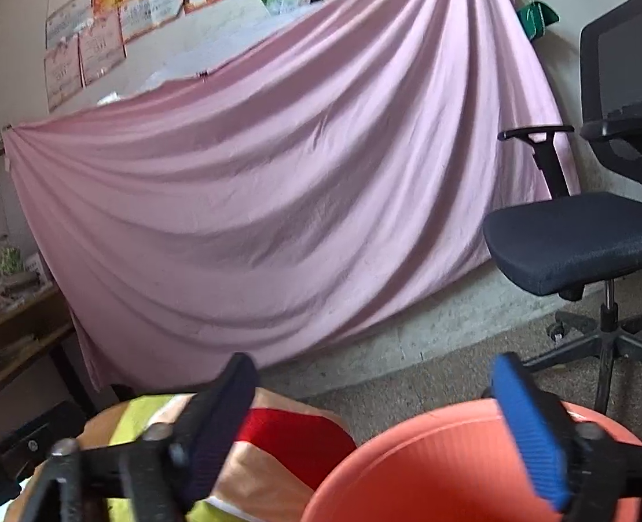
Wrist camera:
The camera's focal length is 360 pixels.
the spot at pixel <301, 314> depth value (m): 1.105
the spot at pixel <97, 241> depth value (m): 1.034
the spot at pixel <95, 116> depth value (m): 0.975
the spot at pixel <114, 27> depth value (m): 0.967
